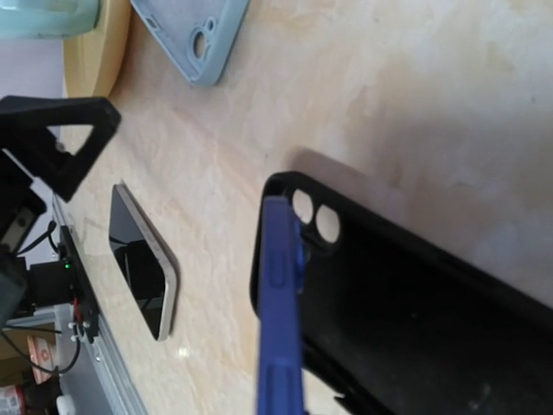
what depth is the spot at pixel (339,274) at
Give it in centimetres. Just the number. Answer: 17.2
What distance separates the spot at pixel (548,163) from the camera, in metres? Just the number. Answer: 0.108
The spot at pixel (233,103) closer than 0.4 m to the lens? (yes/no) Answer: yes
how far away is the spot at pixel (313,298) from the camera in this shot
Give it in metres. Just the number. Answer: 0.186
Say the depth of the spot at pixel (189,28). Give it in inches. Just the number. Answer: 10.2
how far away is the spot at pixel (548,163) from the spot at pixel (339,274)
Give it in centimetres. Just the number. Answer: 8.9
